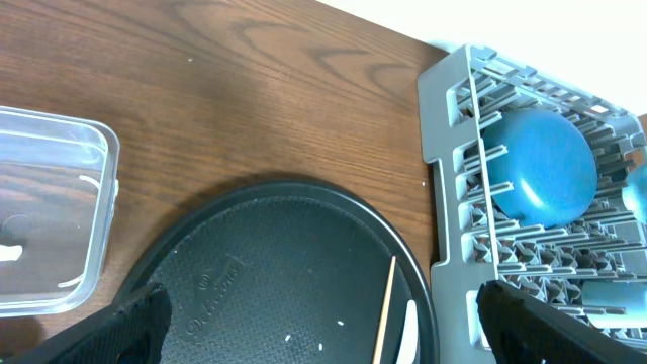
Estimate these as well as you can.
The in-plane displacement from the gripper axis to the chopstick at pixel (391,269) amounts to 8.5 centimeters to the right and 21.5 centimeters down.
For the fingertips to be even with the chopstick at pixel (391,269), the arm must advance 26.0 centimeters.
